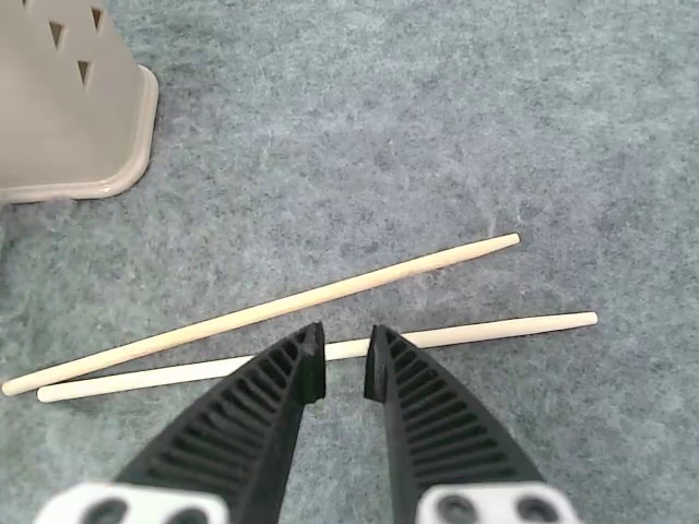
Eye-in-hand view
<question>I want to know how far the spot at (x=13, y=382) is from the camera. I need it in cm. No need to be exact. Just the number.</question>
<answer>17</answer>
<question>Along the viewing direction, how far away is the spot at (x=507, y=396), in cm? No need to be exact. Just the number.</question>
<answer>16</answer>
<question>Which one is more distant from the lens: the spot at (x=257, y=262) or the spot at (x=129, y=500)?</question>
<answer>spot at (x=257, y=262)</answer>
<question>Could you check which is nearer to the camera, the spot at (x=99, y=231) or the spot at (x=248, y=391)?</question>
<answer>spot at (x=248, y=391)</answer>
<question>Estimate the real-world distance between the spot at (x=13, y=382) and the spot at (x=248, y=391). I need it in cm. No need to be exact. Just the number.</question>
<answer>12</answer>
